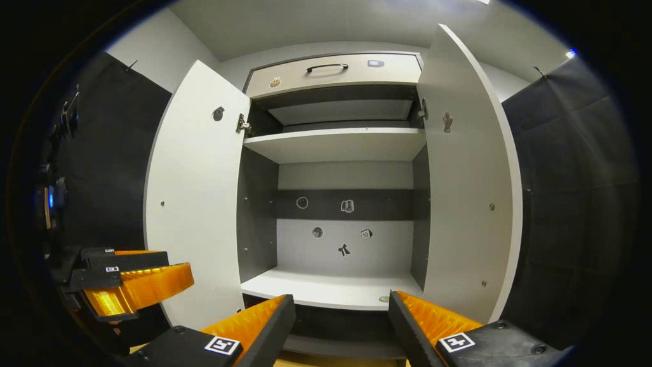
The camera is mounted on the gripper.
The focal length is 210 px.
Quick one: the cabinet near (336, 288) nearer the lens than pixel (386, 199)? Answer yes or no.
Yes
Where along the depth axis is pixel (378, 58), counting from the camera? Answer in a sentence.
Its depth is about 47.4 centimeters.
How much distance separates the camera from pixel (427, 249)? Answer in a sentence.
The camera is 43.9 centimeters from pixel (427, 249).
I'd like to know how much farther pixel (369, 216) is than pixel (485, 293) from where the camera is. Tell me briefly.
Estimated 54.4 centimeters.
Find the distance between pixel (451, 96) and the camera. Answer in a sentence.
I'd say 25.3 centimeters.
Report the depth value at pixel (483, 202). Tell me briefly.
About 18.4 centimeters from the camera.
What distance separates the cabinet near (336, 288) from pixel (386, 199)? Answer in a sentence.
It comes to 37.9 centimeters.
